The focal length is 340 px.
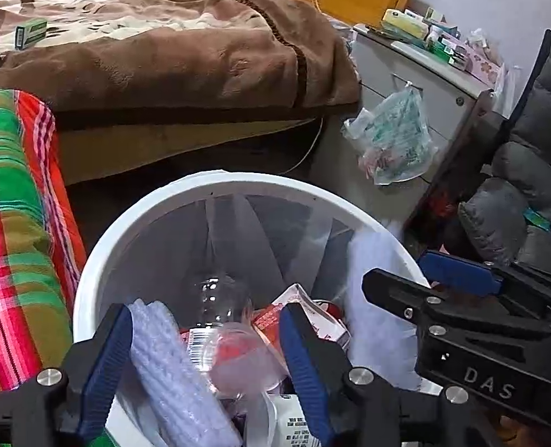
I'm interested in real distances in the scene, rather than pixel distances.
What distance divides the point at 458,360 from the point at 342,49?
0.953m

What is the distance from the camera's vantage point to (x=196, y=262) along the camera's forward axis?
271 millimetres

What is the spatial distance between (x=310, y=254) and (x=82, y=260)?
0.224m

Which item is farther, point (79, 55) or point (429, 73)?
point (429, 73)

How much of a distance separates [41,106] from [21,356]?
400 mm

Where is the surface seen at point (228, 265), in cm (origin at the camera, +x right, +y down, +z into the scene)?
(-4.1, 3.7, 29.6)

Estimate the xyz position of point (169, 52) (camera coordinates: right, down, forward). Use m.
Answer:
(-0.194, -0.337, 0.587)

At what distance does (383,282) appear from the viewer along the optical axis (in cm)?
16.5

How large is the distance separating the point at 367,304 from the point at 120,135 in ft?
1.782

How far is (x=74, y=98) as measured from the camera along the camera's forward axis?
0.473m

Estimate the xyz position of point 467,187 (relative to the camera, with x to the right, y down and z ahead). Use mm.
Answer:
(386, -69, 601)

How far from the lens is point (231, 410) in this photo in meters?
0.180

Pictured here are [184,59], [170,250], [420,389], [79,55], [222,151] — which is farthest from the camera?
[222,151]

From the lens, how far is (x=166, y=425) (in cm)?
14.6

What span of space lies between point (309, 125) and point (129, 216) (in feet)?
2.792

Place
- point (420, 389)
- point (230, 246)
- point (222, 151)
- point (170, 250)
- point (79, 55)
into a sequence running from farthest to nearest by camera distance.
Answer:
point (222, 151)
point (79, 55)
point (230, 246)
point (170, 250)
point (420, 389)

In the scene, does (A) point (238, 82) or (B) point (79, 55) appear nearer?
(B) point (79, 55)

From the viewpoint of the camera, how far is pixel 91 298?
15.8 cm

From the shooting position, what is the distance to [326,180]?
44.25 inches

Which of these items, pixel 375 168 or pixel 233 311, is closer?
pixel 233 311

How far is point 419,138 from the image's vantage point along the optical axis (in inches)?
32.15

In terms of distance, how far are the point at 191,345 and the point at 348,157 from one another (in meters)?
0.915

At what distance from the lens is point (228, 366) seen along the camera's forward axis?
0.199 meters
